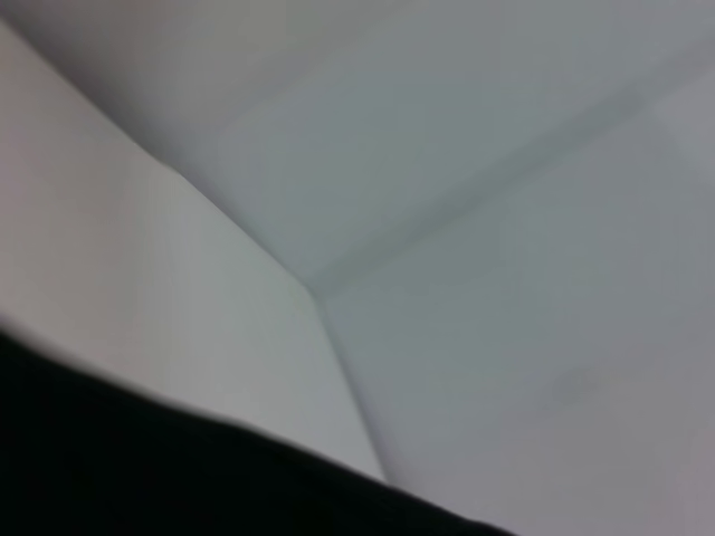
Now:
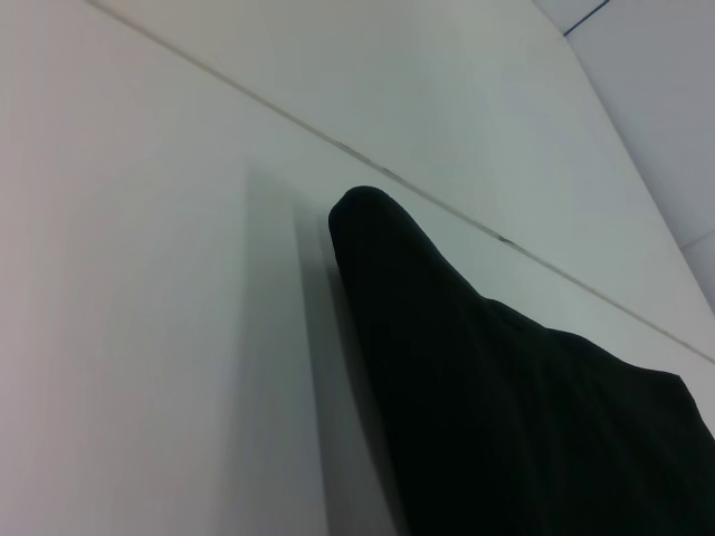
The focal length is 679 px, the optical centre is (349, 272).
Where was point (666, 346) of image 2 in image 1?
out of view
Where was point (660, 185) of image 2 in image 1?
[395, 456]
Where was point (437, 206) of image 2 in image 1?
out of view
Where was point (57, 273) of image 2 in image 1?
out of view
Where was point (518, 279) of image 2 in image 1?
out of view
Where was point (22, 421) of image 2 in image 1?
out of view
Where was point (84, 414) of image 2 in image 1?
out of view
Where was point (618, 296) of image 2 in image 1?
out of view
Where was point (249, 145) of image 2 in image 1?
out of view
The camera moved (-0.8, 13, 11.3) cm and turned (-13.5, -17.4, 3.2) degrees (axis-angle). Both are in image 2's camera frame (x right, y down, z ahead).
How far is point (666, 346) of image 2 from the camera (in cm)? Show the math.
In image 1: out of view, so can't triangulate
Estimated depth ≈ 55.6 cm
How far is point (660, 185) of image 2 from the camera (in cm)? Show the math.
In image 1: (395, 456)
Lens distortion: small
Without the rotation = (395, 456) rotated by (13.5, 17.4, -3.2) degrees = (615, 289)
Disparity in y = 289 - 185 = 104 px
Pixels from centre = 289 - 272 = 17 px
Depth = (focal length * move down - pixels from centre * move ahead) / disparity = (679 * 13 - 17 * 11.3) / 104 = (8827 - 192.1) / 104 = 8634.9 / 104 = 83.0 cm
